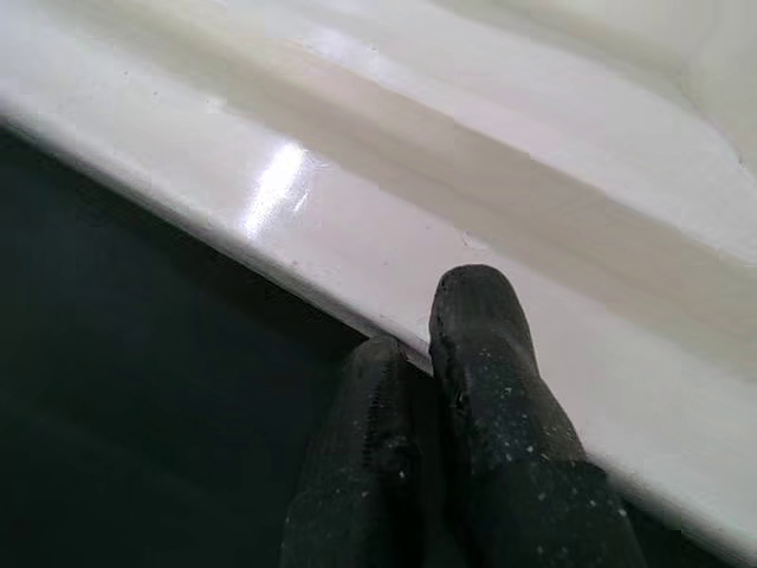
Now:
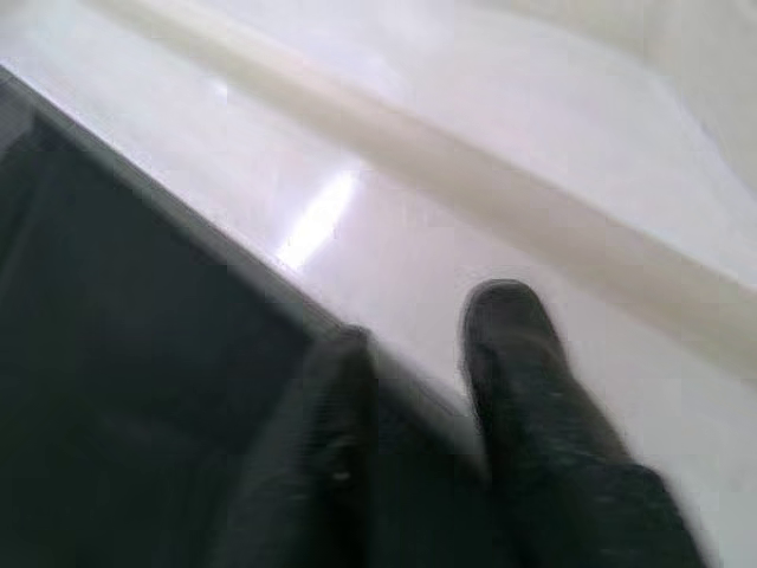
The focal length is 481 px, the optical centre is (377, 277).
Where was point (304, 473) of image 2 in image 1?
on the gripper
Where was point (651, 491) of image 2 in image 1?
on the gripper
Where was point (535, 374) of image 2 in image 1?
on the gripper
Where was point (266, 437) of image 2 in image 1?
on the gripper
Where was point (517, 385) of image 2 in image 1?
on the gripper
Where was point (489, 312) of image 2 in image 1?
on the gripper
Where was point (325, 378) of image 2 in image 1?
on the gripper
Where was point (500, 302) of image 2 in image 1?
on the gripper
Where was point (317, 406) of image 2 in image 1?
on the gripper
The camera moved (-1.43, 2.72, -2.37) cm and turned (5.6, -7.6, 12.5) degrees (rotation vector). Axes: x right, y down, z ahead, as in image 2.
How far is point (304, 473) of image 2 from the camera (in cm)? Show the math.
Same point in image 1: it moves with the camera, so can't triangulate
Estimated depth: about 5.9 cm
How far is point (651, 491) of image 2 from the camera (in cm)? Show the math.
Same point in image 1: it moves with the camera, so can't triangulate
Estimated depth: about 5.7 cm
